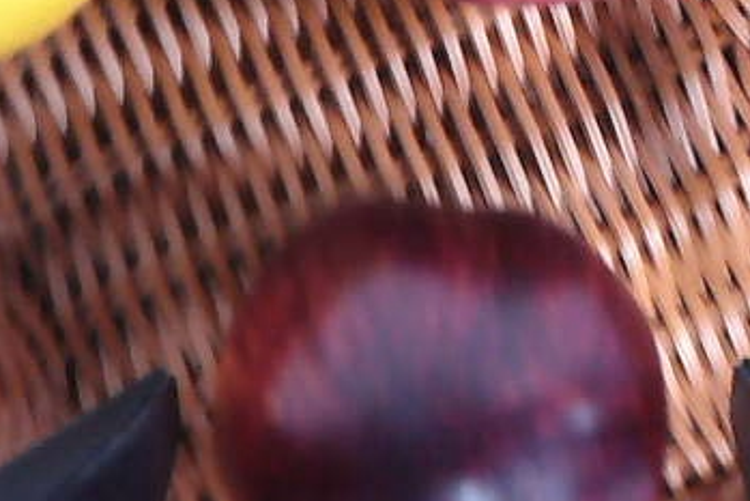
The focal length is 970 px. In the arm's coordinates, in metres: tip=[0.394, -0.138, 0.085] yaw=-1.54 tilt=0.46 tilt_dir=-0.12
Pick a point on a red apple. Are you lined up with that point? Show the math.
Red apple: pixel (439, 405)
Spot straight below the gripper: (466, 392)
Offset right in the picture ≈ -0.004 m
Offset up in the picture ≈ 0.000 m
Picture right, in the arm's axes = (cos(yaw), sin(yaw)) = (cos(-1.54), sin(-1.54)) = (0.031, -1.000)
Picture up, in the arm's axes = (-sin(yaw), cos(yaw)) = (1.000, 0.031)
Move = offset right × picture right + offset up × picture up = -0.004 × (0.031, -1.000) + 0.000 × (1.000, 0.031) = (0.000, 0.004) m
Target = tip + move = (0.394, -0.138) + (0.000, 0.004) = (0.394, -0.134) m
Distance to move = √(0.000² + 0.004²) = 0.004 m
Lined up (within 0.02 m)? 0.004 < 0.02, so yes
